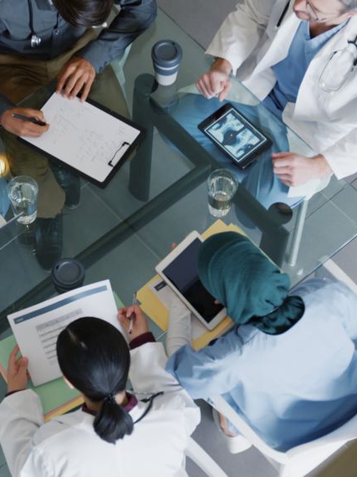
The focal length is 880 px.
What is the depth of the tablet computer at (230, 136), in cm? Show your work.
Edge pixels: (212, 113), (257, 158)
Physical span: about 18.5 cm
Apparent span = sqrt((257 - 212)^2 + (158 - 113)^2) = 64 px
Distance from the camera = focal length * physical span / apparent span = 880 * 18.5 / 64 = 254.4 cm
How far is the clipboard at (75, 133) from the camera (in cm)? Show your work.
Edge pixels: (36, 94), (133, 150)
Physical span: about 31.9 cm
Apparent span = sqrt((133 - 36)^2 + (150 - 94)^2) = 112 px
Distance from the camera = focal length * physical span / apparent span = 880 * 31.9 / 112 = 250.6 cm
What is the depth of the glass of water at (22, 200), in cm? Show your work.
Edge pixels: (24, 175), (21, 225)
Physical span: about 13.6 cm
Apparent span = sqrt((24 - 21)^2 + (225 - 175)^2) = 50 px
Distance from the camera = focal length * physical span / apparent span = 880 * 13.6 / 50 = 239.4 cm
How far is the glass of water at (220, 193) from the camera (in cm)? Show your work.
Edge pixels: (227, 170), (212, 216)
Physical span: about 13.7 cm
Apparent span = sqrt((227 - 212)^2 + (216 - 170)^2) = 48 px
Distance from the camera = focal length * physical span / apparent span = 880 * 13.7 / 48 = 251.2 cm
